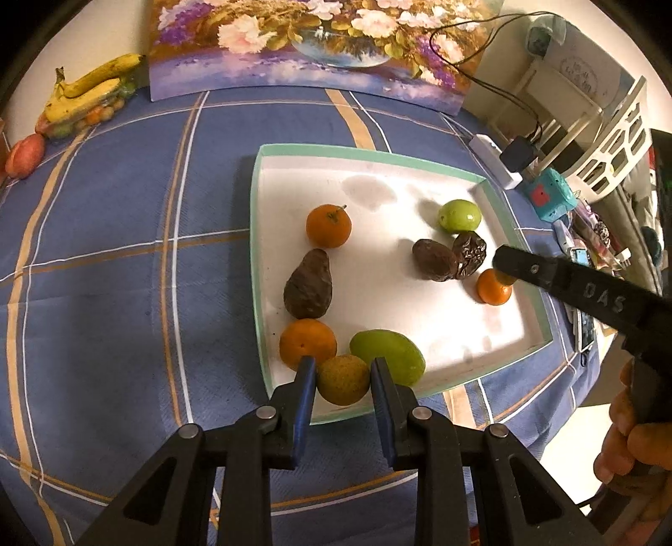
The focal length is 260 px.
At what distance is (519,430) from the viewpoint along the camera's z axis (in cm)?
18.8

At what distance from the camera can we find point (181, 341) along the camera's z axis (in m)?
0.152

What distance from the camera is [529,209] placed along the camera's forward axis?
35.0cm

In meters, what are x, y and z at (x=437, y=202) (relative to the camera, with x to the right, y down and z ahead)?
(0.112, -0.106, 0.268)

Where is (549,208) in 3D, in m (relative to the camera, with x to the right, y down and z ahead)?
(0.376, -0.155, 0.330)

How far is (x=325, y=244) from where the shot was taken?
18.9cm

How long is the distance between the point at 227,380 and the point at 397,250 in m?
0.173

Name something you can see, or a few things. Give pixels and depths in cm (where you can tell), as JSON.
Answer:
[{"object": "green mango", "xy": [388, 350]}, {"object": "small yellow-green fruit", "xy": [342, 382], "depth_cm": 10.9}]

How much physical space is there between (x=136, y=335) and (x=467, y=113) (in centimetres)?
74.3

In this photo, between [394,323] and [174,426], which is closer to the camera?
[174,426]

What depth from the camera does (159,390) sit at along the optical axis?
13.5cm

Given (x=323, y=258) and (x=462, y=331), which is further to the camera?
(x=462, y=331)

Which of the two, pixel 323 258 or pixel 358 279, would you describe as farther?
pixel 358 279

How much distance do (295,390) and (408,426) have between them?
0.043 metres

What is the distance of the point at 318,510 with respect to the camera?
0.130 meters

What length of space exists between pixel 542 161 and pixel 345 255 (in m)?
0.567

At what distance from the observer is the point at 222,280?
0.577ft

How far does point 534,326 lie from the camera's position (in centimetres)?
23.5
